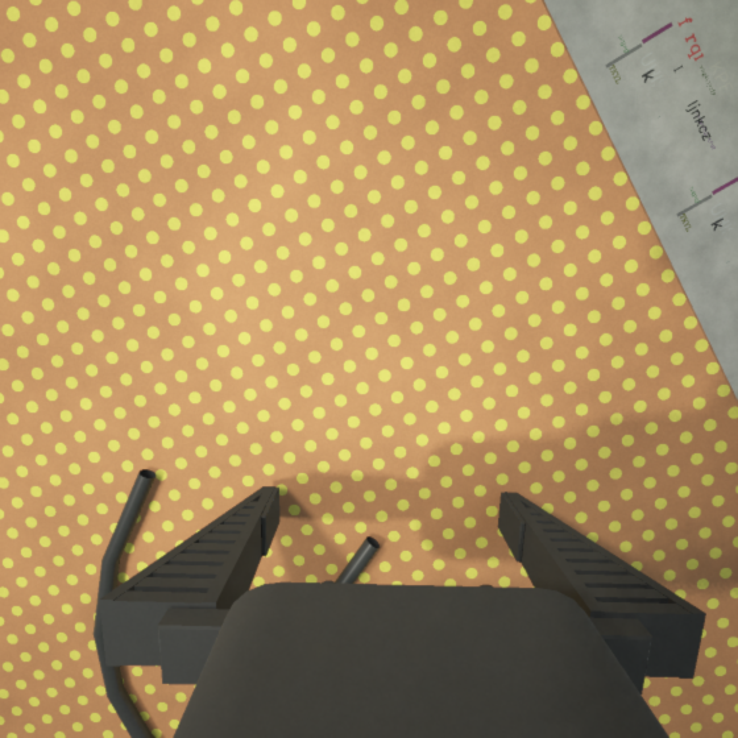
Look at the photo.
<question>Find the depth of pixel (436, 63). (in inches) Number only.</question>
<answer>5.5</answer>
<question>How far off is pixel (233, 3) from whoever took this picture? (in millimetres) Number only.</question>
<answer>140</answer>
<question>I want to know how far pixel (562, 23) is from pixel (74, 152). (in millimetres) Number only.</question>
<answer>1056</answer>
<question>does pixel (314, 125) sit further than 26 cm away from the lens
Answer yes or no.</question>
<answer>no</answer>
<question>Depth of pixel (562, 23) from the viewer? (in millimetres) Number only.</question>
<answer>844</answer>
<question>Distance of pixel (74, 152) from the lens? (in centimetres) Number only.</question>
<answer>14.8</answer>
